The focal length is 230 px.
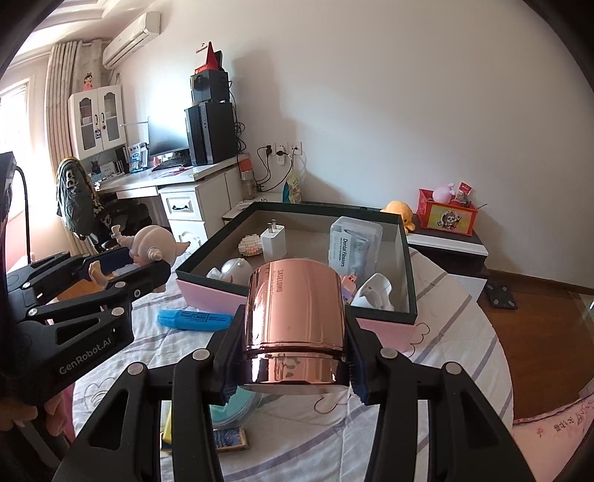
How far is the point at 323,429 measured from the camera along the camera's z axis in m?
0.151

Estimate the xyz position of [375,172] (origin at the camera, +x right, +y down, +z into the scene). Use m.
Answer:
(0.486, -0.479, 1.226)

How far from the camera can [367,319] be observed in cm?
19.7

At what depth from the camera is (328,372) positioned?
7.5 cm

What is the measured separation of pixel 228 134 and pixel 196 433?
1.456 metres

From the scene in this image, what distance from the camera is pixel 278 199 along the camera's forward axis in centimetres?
135.6

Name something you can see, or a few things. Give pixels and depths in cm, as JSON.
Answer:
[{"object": "rose-gold metal cup", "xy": [294, 308], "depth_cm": 8.8}, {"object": "white charger", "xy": [273, 241], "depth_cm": 33.0}, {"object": "blue highlighter", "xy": [192, 318], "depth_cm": 25.1}, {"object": "dental flosser case", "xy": [352, 244], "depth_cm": 25.5}, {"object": "teal dish", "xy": [233, 408], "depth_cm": 14.7}]

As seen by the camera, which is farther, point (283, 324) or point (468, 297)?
point (468, 297)

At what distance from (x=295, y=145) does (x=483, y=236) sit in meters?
1.388

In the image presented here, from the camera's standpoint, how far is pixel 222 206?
1.256 m

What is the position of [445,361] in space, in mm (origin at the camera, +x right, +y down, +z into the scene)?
(162, 114, 184)

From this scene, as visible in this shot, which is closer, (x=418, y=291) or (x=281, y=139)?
(x=418, y=291)

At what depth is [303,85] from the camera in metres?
1.074

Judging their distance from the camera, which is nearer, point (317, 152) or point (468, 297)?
point (468, 297)

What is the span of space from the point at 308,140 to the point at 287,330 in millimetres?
1375

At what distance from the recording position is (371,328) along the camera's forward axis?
7.88 inches

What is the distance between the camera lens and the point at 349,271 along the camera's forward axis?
27.4 centimetres

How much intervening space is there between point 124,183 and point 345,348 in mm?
1796
